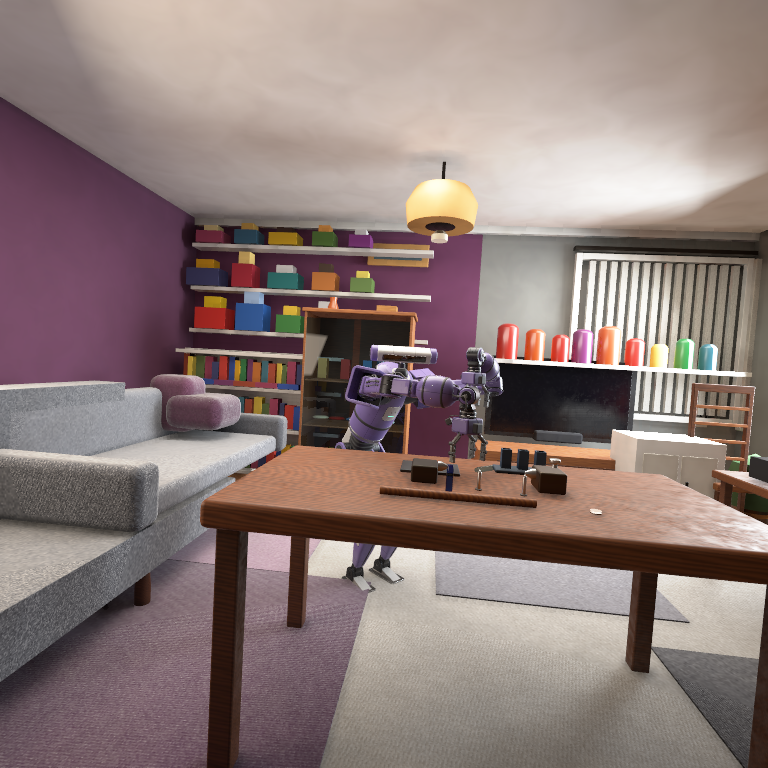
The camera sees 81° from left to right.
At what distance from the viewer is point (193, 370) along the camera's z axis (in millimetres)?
4495

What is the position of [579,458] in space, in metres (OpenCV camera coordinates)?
(1.563, 0.596, 3.564)

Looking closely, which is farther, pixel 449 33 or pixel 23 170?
pixel 23 170

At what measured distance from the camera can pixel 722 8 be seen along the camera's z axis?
5.790 feet

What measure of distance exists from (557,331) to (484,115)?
2585 mm

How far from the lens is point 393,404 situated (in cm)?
231.4

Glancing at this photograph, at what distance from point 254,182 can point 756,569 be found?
4051 mm

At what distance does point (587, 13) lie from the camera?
1828mm

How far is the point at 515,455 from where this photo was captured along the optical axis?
3616 mm

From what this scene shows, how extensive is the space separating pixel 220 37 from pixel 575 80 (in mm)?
1745

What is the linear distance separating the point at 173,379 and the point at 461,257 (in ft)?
10.01

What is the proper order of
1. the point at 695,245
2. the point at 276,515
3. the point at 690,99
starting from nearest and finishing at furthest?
the point at 276,515, the point at 690,99, the point at 695,245

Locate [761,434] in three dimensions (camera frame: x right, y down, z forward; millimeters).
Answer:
(3524, 471, 4161)

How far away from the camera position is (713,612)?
7.634 feet

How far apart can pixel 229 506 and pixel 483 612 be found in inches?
61.79

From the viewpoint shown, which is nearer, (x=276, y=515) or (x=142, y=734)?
(x=276, y=515)

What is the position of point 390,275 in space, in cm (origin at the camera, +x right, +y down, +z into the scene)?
(7.0, -117.0, 480.5)

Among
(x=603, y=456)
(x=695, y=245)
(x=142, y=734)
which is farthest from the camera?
(x=695, y=245)

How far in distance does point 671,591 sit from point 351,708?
2.00 m

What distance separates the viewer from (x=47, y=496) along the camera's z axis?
1.97 meters

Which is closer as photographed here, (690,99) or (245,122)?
(690,99)

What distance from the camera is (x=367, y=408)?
235.0 centimetres

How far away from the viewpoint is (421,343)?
14.805ft
